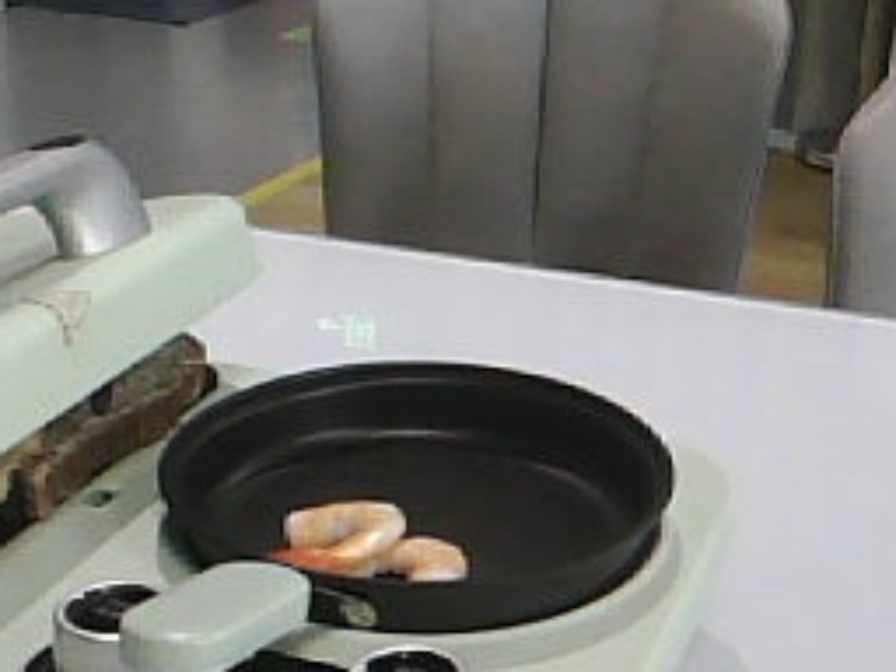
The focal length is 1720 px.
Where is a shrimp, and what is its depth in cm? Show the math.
Position in the image: (344, 537)
Edges: (288, 539), (397, 539)
Apparent size = 397 - 288 = 109 px
Physical size ≈ 3.5 cm
Distance from the camera = focal length × physical size / apparent size = 1720 × 3.5 / 109 = 55.2 cm
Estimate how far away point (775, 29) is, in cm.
167.7
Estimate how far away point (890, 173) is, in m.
1.258
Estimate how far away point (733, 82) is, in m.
1.698
